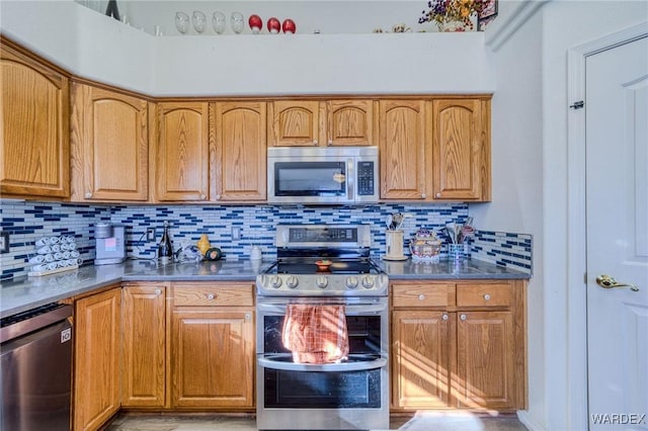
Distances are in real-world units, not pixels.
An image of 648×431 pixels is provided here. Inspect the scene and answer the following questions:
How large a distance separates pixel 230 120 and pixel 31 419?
1.90 m

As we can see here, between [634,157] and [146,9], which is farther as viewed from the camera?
[146,9]

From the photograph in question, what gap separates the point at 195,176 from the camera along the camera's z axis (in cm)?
221

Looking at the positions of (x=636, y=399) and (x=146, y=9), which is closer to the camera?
(x=636, y=399)

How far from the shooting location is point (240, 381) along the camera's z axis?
1.85m

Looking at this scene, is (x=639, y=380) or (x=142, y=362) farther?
(x=142, y=362)

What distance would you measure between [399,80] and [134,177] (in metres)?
2.00

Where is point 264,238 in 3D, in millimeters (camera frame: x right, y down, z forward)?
(-494, 190, 2520)

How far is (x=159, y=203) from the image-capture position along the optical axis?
7.30 ft

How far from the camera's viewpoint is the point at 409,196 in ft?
7.22

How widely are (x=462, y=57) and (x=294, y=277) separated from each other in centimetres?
192

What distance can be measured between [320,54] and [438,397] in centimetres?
240

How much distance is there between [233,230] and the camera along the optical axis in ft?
8.25

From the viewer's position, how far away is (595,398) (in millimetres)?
1588

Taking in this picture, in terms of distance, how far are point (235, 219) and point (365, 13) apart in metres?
2.10

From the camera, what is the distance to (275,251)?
98.3 inches

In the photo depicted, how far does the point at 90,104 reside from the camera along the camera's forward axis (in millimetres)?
1962

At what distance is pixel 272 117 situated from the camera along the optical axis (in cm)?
221

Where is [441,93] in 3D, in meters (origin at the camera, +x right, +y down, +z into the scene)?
(0.85, -0.88, 2.17)

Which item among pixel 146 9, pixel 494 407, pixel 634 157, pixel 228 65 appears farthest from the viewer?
pixel 146 9

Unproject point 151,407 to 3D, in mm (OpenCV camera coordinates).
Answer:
(-1062, 1180, 1857)

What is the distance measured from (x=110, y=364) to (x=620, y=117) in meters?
3.06

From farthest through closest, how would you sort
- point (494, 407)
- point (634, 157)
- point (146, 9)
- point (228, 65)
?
point (146, 9) → point (228, 65) → point (494, 407) → point (634, 157)
